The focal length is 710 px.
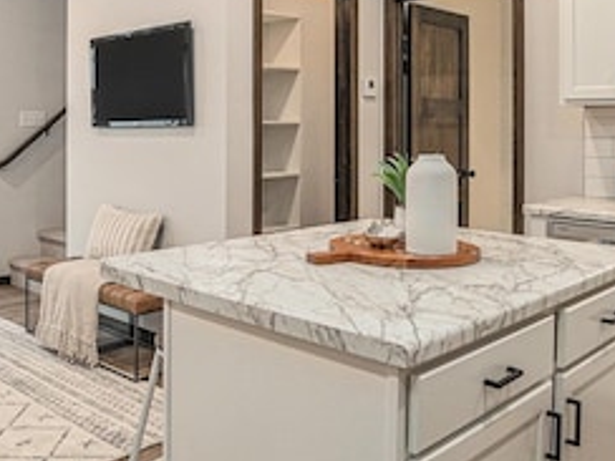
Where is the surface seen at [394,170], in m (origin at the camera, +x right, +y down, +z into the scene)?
(0.24, -0.18, 2.09)

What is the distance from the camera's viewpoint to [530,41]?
13.4 ft

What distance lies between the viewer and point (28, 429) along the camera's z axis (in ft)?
10.5

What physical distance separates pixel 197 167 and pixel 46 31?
2900mm

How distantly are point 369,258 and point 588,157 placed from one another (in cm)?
248

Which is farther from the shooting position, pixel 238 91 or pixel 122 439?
pixel 238 91

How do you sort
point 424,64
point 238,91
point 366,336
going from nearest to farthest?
point 366,336, point 238,91, point 424,64

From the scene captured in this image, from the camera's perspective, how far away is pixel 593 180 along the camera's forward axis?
3.93 metres

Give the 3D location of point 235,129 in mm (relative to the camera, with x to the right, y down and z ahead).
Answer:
(-404, -563, 3844)

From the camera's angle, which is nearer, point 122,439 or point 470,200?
point 122,439

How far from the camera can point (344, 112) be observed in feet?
14.9

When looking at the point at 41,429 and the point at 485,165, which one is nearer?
the point at 41,429

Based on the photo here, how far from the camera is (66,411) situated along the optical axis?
3402 mm

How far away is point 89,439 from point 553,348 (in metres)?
2.12

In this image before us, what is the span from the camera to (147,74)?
4132 millimetres

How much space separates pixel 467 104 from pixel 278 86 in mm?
1552

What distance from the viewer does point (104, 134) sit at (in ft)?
15.1

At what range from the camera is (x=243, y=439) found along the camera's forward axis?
1.59m

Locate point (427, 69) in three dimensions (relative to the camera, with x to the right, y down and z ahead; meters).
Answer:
(0.80, -1.13, 4.90)

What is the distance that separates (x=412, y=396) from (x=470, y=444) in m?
0.25

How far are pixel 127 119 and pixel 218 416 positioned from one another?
3057 mm

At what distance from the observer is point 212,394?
1.64 m

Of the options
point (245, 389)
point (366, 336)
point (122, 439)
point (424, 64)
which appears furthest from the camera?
point (424, 64)
